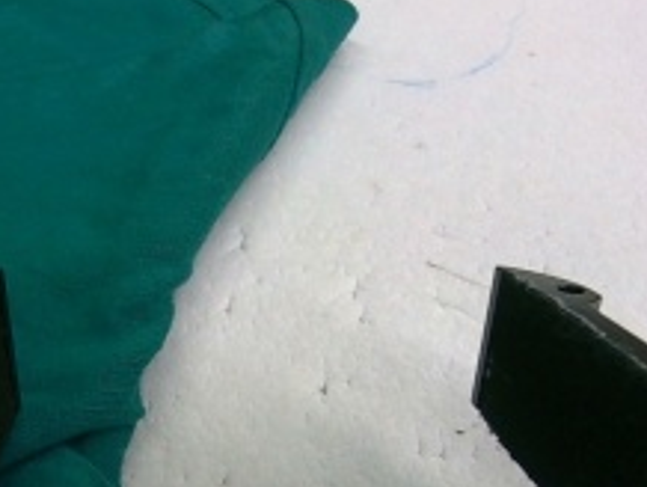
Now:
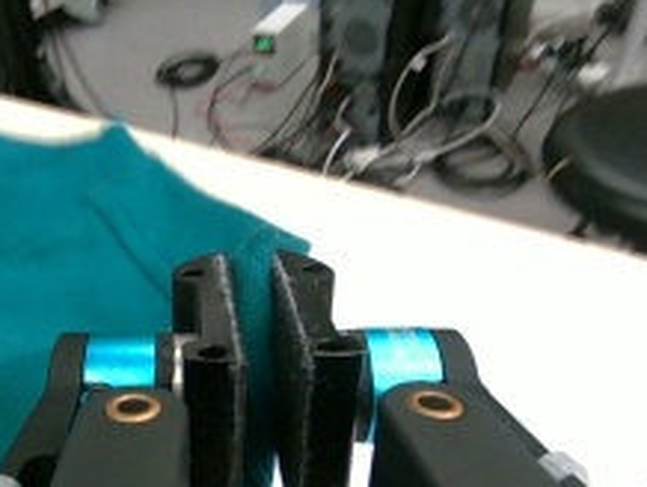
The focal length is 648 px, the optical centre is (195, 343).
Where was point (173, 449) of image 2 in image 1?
on the gripper
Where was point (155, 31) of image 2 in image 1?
out of view
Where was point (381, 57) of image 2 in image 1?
out of view
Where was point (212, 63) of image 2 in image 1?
out of view
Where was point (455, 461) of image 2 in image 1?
on the gripper
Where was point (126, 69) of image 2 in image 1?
out of view
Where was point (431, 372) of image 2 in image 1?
on the gripper
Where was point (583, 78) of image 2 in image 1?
out of view
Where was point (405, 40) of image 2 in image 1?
out of view
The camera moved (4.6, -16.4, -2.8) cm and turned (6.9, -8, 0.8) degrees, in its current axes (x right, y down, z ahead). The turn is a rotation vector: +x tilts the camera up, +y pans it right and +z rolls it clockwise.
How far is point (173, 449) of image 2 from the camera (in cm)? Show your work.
In image 1: it moves with the camera, so can't triangulate
Depth: about 6.9 cm
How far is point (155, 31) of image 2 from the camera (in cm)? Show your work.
In image 1: out of view, so can't triangulate
Depth: about 219.2 cm
